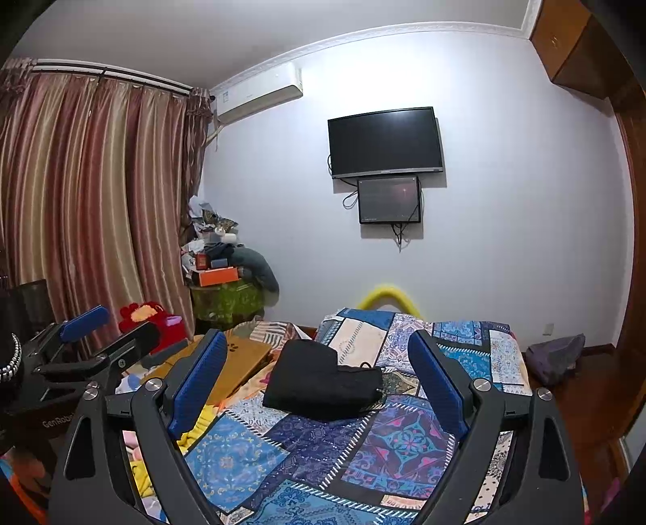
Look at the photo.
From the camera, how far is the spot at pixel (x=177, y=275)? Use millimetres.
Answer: 1730
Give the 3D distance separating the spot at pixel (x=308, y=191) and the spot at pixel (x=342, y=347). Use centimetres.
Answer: 125.5
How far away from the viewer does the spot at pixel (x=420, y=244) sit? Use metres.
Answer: 1.475
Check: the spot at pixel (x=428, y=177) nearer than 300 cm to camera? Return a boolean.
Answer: true
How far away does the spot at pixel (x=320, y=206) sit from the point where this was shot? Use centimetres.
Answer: 171.8
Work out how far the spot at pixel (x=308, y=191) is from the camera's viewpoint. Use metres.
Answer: 1.736
